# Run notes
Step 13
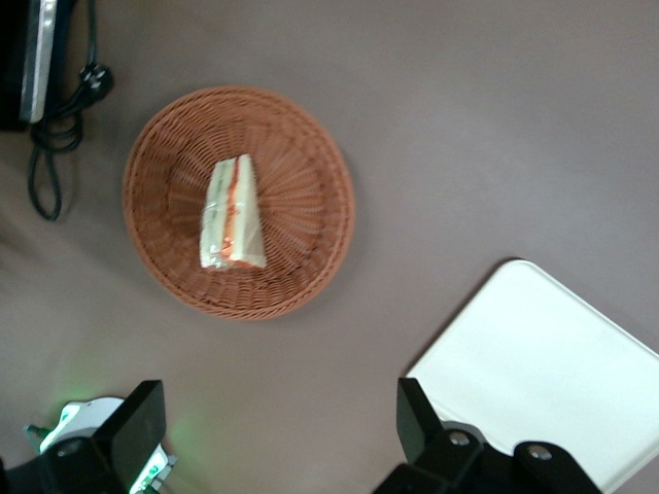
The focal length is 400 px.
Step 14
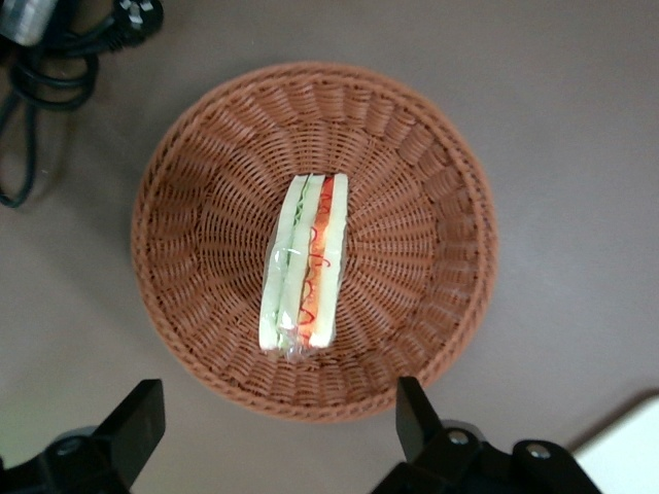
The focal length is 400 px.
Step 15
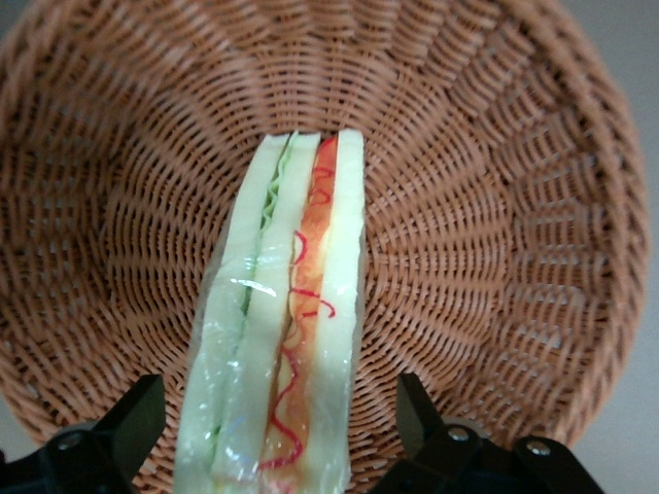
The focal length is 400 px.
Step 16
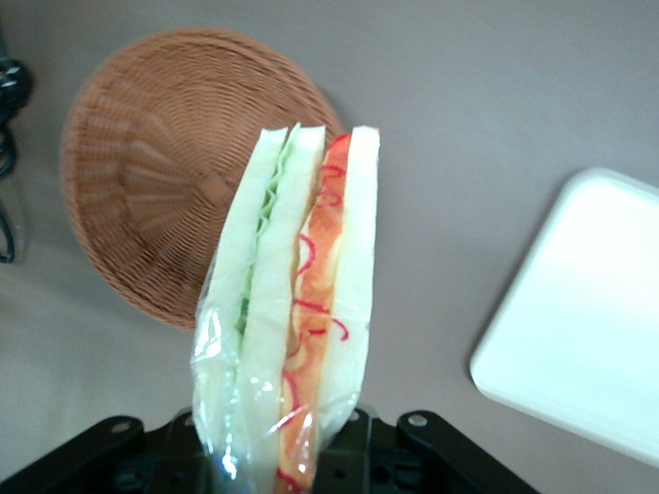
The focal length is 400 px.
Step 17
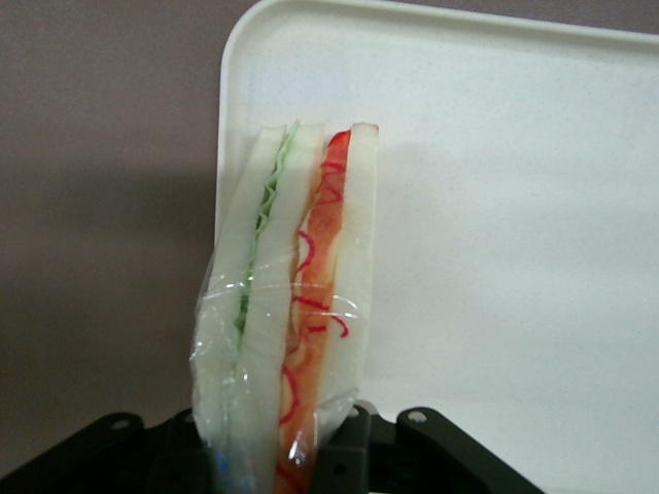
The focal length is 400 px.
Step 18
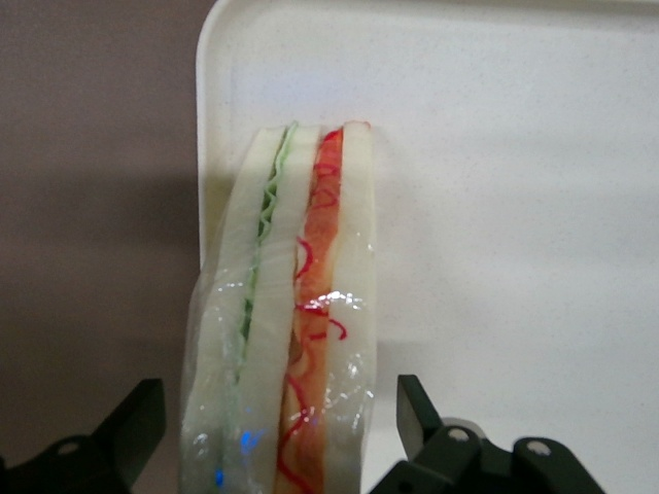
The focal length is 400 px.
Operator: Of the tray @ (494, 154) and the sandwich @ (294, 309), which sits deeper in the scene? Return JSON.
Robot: {"answer": "tray"}
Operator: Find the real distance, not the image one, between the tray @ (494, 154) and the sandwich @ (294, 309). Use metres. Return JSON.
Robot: {"answer_m": 0.112}
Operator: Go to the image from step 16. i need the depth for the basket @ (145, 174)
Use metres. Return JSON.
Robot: {"answer_m": 0.426}
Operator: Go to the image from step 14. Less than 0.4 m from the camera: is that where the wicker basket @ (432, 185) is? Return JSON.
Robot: {"answer": true}
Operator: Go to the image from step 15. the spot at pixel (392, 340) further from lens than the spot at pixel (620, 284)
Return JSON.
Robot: {"answer": true}
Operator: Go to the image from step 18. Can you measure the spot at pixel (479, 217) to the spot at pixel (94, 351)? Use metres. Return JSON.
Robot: {"answer_m": 0.200}
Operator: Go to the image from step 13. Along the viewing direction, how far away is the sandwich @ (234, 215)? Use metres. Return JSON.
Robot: {"answer_m": 0.460}
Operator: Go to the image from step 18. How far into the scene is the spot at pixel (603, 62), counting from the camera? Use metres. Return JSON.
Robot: {"answer_m": 0.158}
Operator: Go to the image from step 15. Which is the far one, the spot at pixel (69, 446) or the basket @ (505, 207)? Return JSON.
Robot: {"answer": "basket @ (505, 207)"}
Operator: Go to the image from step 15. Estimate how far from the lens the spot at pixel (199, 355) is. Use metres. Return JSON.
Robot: {"answer_m": 0.126}
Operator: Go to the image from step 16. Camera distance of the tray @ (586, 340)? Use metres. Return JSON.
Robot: {"answer_m": 0.433}
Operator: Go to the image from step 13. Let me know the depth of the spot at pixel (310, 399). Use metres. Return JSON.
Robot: {"answer_m": 0.626}
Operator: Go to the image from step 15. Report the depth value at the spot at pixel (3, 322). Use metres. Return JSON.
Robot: {"answer_m": 0.180}
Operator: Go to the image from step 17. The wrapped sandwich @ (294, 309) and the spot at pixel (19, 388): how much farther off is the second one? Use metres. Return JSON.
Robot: {"answer_m": 0.123}
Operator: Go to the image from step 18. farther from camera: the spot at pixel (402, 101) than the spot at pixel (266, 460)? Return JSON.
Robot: {"answer": true}
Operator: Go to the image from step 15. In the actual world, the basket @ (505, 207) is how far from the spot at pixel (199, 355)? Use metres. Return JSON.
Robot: {"answer_m": 0.161}
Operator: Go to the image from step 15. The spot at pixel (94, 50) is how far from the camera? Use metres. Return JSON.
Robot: {"answer_m": 0.164}
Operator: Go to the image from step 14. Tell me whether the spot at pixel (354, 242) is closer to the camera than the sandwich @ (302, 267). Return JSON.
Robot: {"answer": false}
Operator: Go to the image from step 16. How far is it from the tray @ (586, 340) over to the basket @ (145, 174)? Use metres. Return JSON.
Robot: {"answer_m": 0.510}
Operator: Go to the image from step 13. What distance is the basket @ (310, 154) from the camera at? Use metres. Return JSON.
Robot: {"answer_m": 0.508}
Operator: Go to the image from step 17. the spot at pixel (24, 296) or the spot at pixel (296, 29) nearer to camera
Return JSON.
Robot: {"answer": "spot at pixel (296, 29)"}
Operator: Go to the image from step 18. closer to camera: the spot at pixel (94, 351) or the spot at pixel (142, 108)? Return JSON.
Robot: {"answer": "spot at pixel (142, 108)"}
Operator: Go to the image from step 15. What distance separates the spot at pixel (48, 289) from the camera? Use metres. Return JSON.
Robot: {"answer_m": 0.193}
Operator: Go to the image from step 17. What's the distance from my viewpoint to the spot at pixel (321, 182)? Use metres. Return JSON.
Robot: {"answer_m": 0.144}
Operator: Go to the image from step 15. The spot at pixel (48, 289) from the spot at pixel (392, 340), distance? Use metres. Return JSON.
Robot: {"answer_m": 0.175}
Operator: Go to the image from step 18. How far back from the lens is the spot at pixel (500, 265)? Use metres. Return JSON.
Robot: {"answer_m": 0.181}
